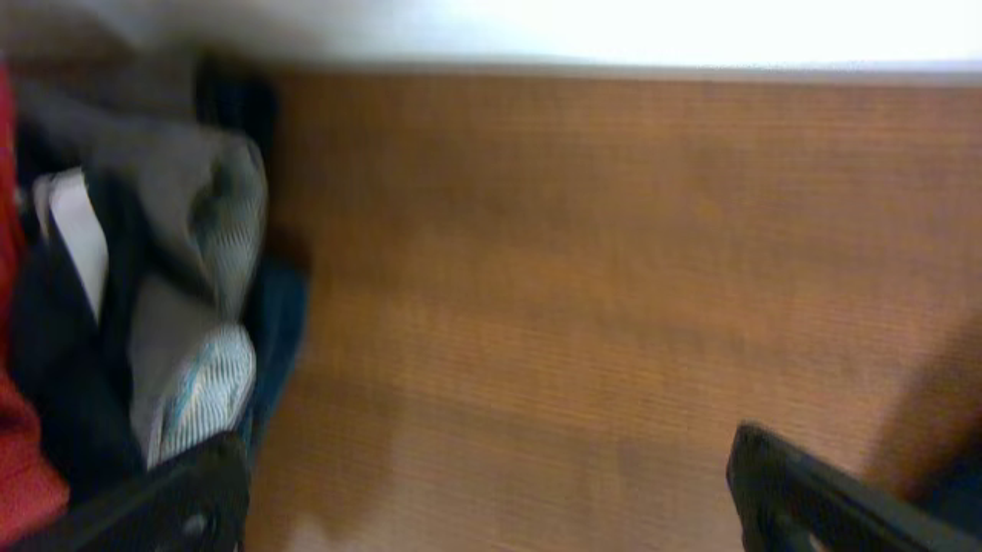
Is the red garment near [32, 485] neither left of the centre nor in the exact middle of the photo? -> no
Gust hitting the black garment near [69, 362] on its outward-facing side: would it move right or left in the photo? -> right
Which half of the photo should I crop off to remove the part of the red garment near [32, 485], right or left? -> left
